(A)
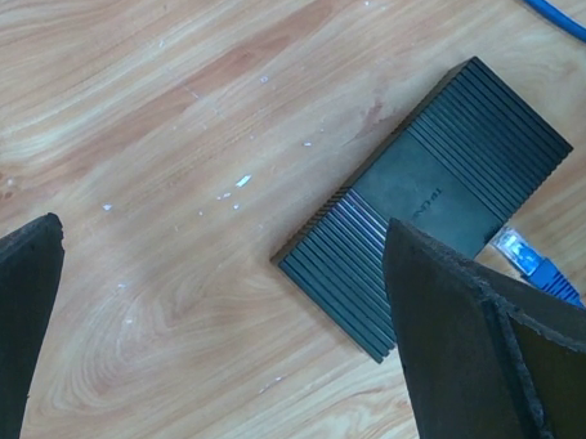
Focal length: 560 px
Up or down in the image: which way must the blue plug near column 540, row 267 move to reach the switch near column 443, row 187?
up
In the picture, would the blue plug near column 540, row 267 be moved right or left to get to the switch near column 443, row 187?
left
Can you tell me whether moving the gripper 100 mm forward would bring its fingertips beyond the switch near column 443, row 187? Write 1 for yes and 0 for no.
1
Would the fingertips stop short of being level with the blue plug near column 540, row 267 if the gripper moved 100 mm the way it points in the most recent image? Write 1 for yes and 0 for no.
0
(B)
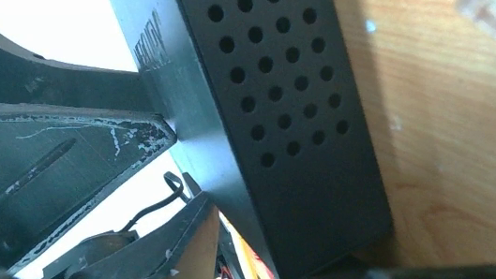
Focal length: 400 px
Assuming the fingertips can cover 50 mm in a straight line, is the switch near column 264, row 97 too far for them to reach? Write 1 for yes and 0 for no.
1
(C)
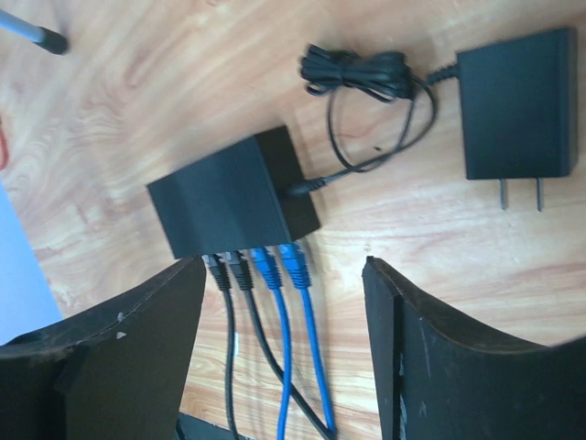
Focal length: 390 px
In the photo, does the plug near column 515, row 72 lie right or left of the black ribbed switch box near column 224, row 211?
right
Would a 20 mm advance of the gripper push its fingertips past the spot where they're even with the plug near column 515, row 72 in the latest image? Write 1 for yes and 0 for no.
0
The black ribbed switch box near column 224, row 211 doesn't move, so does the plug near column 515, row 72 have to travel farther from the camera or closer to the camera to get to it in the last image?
farther
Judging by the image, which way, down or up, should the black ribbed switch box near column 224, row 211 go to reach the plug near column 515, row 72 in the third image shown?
up
